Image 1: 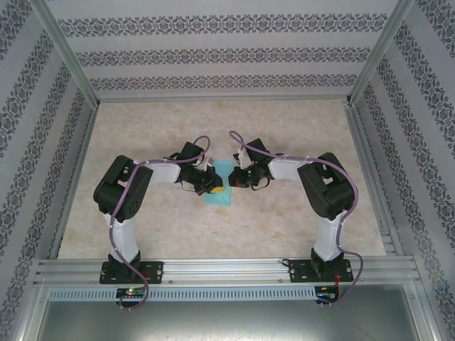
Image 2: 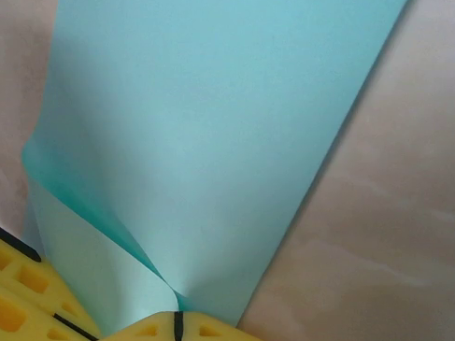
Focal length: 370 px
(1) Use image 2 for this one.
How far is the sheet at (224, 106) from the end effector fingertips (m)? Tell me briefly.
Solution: Something like 0.057 m.
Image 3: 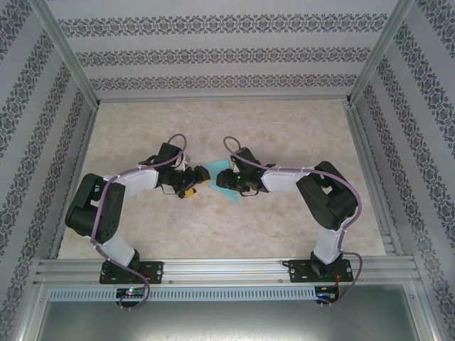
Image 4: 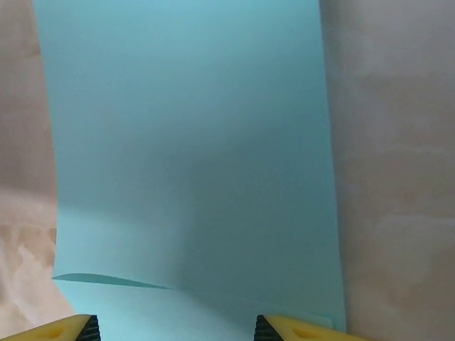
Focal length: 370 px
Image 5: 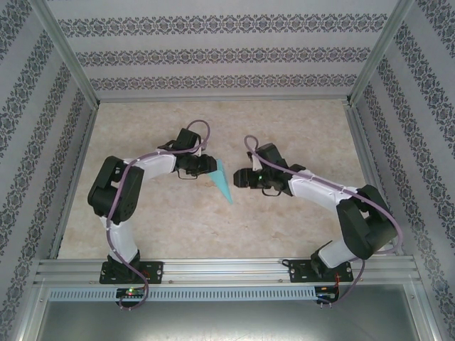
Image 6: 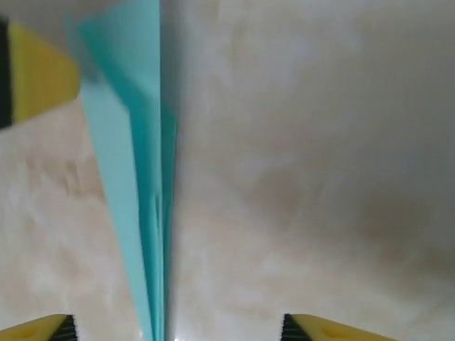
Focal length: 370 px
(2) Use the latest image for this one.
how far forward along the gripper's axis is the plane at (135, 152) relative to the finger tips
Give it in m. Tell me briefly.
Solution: Approximately 0.112 m.
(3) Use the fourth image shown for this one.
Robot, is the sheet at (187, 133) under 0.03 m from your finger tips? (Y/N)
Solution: N
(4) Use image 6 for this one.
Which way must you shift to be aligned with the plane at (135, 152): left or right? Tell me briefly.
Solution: Looks like left.
